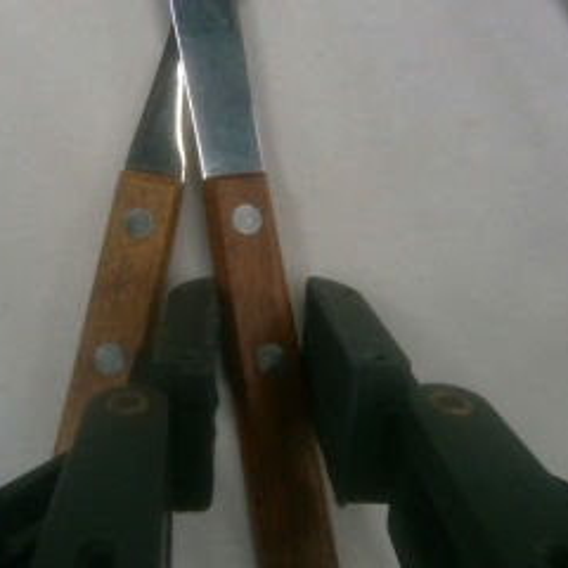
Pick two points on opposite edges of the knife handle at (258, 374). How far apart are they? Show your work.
Actual size ≈ 1.3 cm
Endpoints: (230, 380), (300, 367)
Size in the image = √((300 - 230)² + (380 - 367)²) = 71 px
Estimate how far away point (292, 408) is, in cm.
8.9
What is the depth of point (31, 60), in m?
0.118
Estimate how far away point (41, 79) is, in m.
0.117
